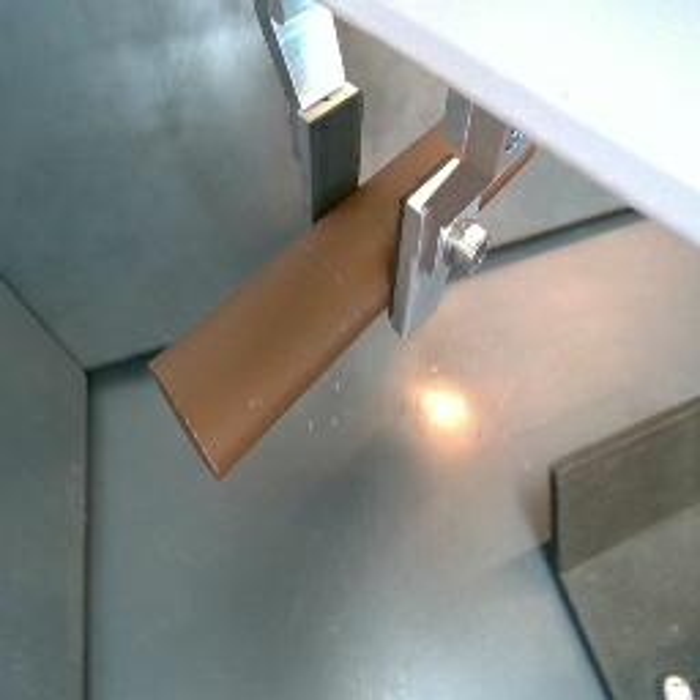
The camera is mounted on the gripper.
camera range to the surface at (586, 116):
59mm
nearer of the surface at (247, 425) and the surface at (354, 425):
the surface at (247, 425)
line length the surface at (586, 116) to the surface at (531, 28):
14mm
camera-to-surface at (466, 343) distance:
261mm
the surface at (53, 400) z distance from camera:
210mm
closest between the surface at (490, 482) and the surface at (531, 28):
the surface at (531, 28)
